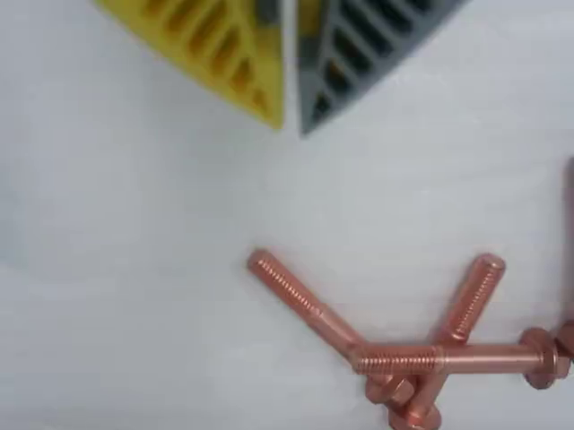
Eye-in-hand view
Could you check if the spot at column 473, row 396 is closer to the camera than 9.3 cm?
No.

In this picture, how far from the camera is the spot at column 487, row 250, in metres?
About 0.170 m.

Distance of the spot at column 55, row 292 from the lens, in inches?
About 6.7 in.

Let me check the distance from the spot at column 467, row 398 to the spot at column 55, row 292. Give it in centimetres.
About 18.2 cm.

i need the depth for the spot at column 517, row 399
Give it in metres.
About 0.179 m.

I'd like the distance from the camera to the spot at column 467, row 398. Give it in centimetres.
About 17.8 cm.

